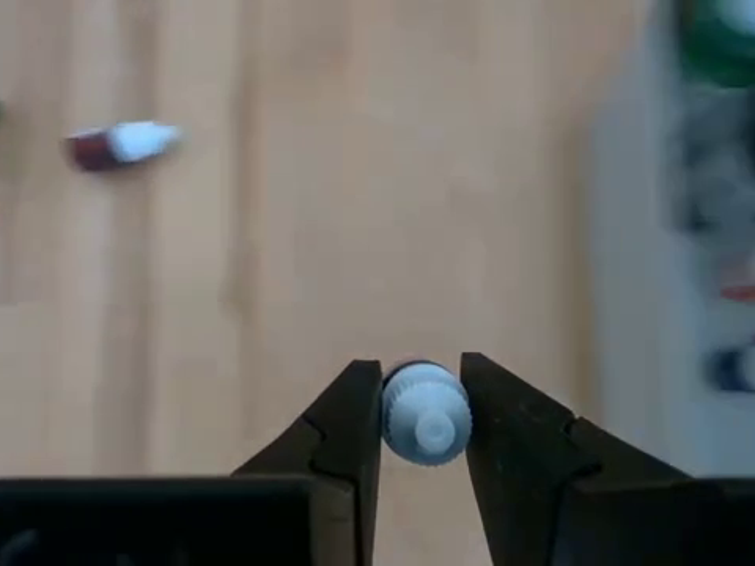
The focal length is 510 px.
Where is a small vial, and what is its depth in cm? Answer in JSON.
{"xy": [110, 148], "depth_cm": 23.1}
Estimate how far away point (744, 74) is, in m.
0.16
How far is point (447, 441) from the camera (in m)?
0.09
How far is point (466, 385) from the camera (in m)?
0.09
